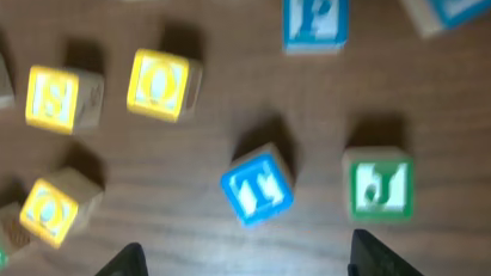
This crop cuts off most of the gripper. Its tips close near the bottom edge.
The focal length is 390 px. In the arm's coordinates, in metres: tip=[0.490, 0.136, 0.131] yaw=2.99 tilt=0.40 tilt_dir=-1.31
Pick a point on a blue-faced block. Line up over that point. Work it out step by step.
Blue-faced block: pixel (256, 183)
Going straight down, the gripper lands at: (272, 183)
Gap right in the picture ≈ -0.008 m
Gap up in the picture ≈ 0.000 m
Picture right, in the arm's axes = (cos(yaw), sin(yaw)) = (cos(2.99), sin(2.99)) = (-0.989, 0.151)
Picture up, in the arm's axes = (-sin(yaw), cos(yaw)) = (-0.151, -0.989)
Move = gap right · picture right + gap up · picture up = -0.008 · (-0.989, 0.151) + 0.000 · (-0.151, -0.989) = (0.008, -0.001) m
Goal = tip + move = (0.490, 0.136) + (0.008, -0.001) = (0.498, 0.135) m
Distance to move = √(0.008² + (-0.001)²) = 0.008 m
Lined up before the move (within 0.02 m)? 0.008 < 0.02, so yes
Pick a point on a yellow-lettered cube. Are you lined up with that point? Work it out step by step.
Yellow-lettered cube: pixel (65, 98)
Going straight down, the gripper lands at: (272, 183)
Gap right in the picture ≈ -0.114 m
Gap up in the picture ≈ 0.042 m
Picture right, in the arm's axes = (cos(yaw), sin(yaw)) = (cos(2.99), sin(2.99)) = (-0.989, 0.151)
Picture up, in the arm's axes = (-sin(yaw), cos(yaw)) = (-0.151, -0.989)
Move = gap right · picture right + gap up · picture up = -0.114 · (-0.989, 0.151) + 0.042 · (-0.151, -0.989) = (0.106, -0.059) m
Goal = tip + move = (0.490, 0.136) + (0.106, -0.059) = (0.596, 0.077) m
Distance to move = √(0.106² + (-0.059)²) = 0.121 m
Lined up (within 0.02 m)? 0.121 ≥ 0.02, so no
